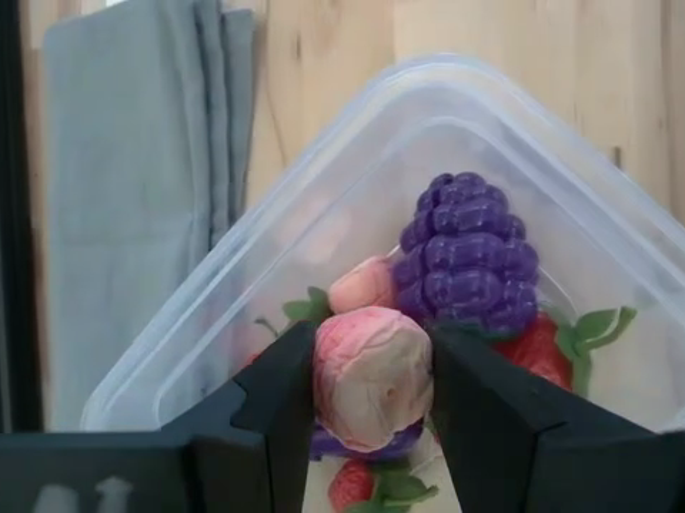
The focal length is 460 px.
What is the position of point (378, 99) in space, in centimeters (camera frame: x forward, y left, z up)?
(11.5, -0.9, 3.9)

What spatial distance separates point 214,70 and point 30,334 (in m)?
0.194

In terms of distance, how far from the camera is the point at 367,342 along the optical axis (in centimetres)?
9.3

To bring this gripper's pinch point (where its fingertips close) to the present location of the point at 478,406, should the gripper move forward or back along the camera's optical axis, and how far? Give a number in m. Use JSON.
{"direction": "back", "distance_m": 0.035}

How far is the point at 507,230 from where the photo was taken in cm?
15.2

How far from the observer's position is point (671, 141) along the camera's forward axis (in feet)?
0.550

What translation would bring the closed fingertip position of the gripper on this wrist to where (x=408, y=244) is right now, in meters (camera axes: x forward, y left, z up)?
(0.054, -0.017, 0.024)

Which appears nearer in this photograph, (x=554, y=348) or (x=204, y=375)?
(x=554, y=348)

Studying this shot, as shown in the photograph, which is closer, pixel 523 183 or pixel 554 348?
pixel 554 348

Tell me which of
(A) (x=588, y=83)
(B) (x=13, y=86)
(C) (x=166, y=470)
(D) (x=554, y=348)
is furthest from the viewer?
(B) (x=13, y=86)

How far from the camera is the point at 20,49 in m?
0.273

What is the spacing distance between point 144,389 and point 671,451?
0.153 meters

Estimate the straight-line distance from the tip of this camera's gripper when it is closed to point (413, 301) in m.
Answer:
0.047

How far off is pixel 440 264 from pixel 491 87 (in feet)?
0.191

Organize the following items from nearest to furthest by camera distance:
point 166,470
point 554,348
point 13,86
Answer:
point 166,470 → point 554,348 → point 13,86

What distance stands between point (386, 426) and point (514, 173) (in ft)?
0.420

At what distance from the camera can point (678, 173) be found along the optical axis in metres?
0.167

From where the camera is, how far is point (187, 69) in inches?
8.46

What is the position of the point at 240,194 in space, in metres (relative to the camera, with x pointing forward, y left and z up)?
(0.223, 0.050, 0.030)

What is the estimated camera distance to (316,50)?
0.211 m

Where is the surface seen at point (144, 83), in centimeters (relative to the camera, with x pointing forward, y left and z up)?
(22.2, 9.7, 8.5)

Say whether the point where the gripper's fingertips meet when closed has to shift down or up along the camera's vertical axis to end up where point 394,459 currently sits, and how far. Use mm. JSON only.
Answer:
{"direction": "down", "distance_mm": 60}

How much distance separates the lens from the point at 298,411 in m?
0.077

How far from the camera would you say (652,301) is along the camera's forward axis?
0.170 meters

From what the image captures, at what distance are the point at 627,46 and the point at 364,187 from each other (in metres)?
0.110

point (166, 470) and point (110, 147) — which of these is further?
point (110, 147)

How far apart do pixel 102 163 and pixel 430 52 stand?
0.172 meters
